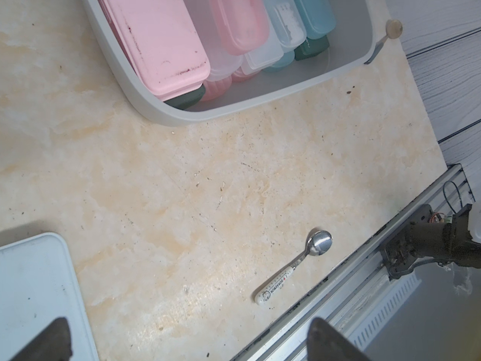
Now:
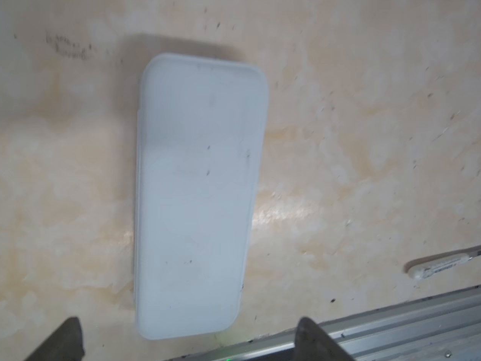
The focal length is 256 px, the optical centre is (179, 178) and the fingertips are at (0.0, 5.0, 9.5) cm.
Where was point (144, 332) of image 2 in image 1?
out of view
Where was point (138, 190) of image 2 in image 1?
out of view
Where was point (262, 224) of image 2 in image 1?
[114, 325]
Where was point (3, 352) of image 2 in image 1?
out of view
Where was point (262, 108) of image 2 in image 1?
[62, 254]
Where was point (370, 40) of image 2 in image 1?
[137, 175]
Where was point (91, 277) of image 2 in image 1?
out of view
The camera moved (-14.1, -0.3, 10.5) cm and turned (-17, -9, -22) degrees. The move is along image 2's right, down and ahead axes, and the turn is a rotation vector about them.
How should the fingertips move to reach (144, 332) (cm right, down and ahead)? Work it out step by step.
Same point in image 1: out of view, so can't triangulate
Depth ≈ 20.6 cm
Right of the camera ≈ -2.8 cm
Down from the camera ≈ 11.6 cm
From the fingertips = (right, down, depth) − fingertips = (-2.8, 11.6, 20.6) − (0.0, 5.0, 9.5) = (-2.8, 6.6, 11.1) cm
Is that point where the fingertips would close? no
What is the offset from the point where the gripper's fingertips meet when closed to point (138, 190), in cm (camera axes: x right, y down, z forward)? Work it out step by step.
Same point in image 1: out of view, so can't triangulate
Depth ≈ 18.0 cm
Right of the camera = (x − centre x) × depth / focal length = (138 − 179) × 18.0 / 256 = -2.9 cm
Down from the camera = (y − centre y) × depth / focal length = (190 − 178) × 18.0 / 256 = 0.8 cm
From the fingertips = (right, down, depth) − fingertips = (-2.9, 0.8, 18.0) − (0.0, 5.0, 9.5) = (-2.9, -4.2, 8.5) cm
Is that point where the fingertips would close? no
